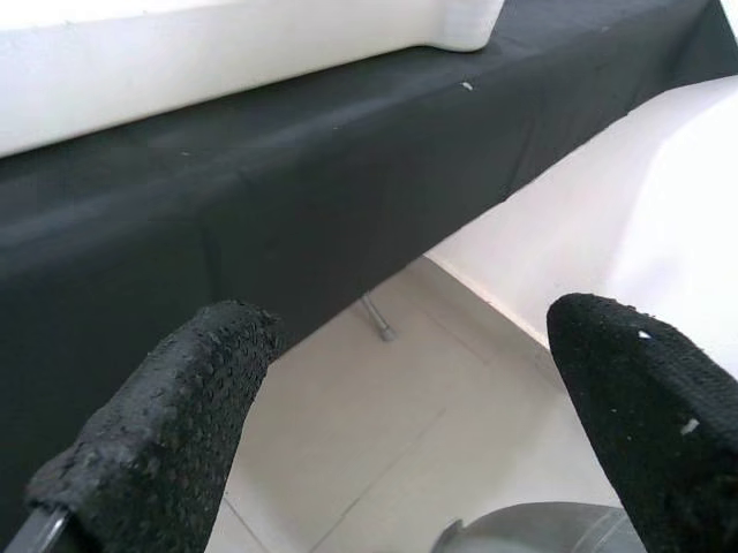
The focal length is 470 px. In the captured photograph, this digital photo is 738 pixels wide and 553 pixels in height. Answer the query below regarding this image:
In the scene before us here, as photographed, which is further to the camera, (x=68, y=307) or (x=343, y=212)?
(x=343, y=212)

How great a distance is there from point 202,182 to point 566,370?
0.491 feet

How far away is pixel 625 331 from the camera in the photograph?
0.07 meters

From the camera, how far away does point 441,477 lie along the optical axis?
2.797ft

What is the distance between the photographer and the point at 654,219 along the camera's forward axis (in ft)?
2.53

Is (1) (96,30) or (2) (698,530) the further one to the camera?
(1) (96,30)

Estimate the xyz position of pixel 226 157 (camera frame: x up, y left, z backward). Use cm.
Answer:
(4.9, 6.0, -19.3)

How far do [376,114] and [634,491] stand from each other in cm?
20.7

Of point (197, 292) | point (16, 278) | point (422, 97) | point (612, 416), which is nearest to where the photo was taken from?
point (612, 416)

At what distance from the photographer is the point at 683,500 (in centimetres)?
6.3

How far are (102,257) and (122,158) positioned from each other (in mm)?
42

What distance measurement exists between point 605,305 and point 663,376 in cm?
2.0

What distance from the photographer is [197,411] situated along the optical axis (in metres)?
0.07

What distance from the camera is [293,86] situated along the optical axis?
238 mm

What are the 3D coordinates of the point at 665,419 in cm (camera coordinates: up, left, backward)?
(-2.0, -4.1, -6.6)

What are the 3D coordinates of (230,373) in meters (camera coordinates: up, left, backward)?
(-0.016, 0.023, -0.075)

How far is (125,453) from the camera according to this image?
55 millimetres

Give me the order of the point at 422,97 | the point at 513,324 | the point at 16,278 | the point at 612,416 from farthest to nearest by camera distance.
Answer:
1. the point at 513,324
2. the point at 422,97
3. the point at 16,278
4. the point at 612,416

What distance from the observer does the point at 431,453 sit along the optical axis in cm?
87.4

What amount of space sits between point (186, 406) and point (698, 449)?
2.63 inches

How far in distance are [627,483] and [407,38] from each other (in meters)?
0.27

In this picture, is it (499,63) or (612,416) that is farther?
(499,63)

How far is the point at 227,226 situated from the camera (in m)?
0.20
